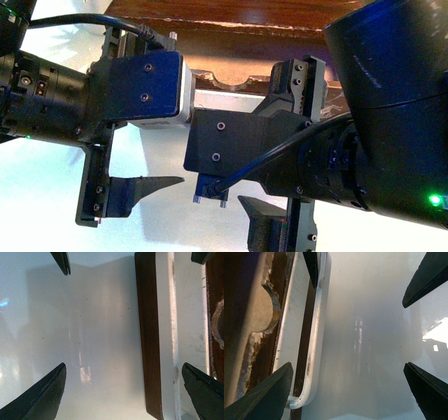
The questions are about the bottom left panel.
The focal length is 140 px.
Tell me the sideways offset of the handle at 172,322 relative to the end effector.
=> 3.9 cm right
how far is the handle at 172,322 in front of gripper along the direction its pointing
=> ~2.4 cm
